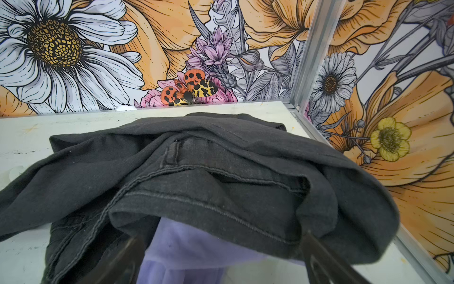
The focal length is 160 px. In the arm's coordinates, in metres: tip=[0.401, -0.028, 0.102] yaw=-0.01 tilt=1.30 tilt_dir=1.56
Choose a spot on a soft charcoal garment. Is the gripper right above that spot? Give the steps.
Soft charcoal garment: at (257, 184)
Going straight down, the gripper lands at: (221, 265)
Gap right in the picture ≈ 0.033 m
Gap up in the picture ≈ 0.047 m
Picture right, in the arm's axes = (cos(yaw), sin(yaw)) = (cos(-0.01), sin(-0.01)) = (1.000, -0.010)
Picture up, in the arm's axes = (-sin(yaw), cos(yaw)) = (0.010, 1.000)
Move = gap right × picture right + gap up × picture up = 0.033 × (1.000, -0.010) + 0.047 × (0.010, 1.000) = (0.033, 0.047) m
New position = tip + move = (0.401, -0.028) + (0.033, 0.047) = (0.434, 0.019) m
Length of the move = √(0.033² + 0.047²) = 0.057 m
Lined up (within 0.02 m)? 0.057 ≥ 0.02, so no
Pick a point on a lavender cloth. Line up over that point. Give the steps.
Lavender cloth: at (188, 256)
Going straight down, the gripper lands at: (221, 265)
Gap right in the picture ≈ -0.026 m
Gap up in the picture ≈ 0.005 m
Picture right, in the arm's axes = (cos(yaw), sin(yaw)) = (cos(-0.01), sin(-0.01)) = (1.000, -0.010)
Picture up, in the arm's axes = (-sin(yaw), cos(yaw)) = (0.010, 1.000)
Move = gap right × picture right + gap up × picture up = -0.026 × (1.000, -0.010) + 0.005 × (0.010, 1.000) = (-0.026, 0.005) m
New position = tip + move = (0.401, -0.028) + (-0.026, 0.005) = (0.375, -0.023) m
Length of the move = √((-0.026)² + 0.005²) = 0.026 m
Lined up before the move (within 0.02 m)? 0.026 ≥ 0.02, so no
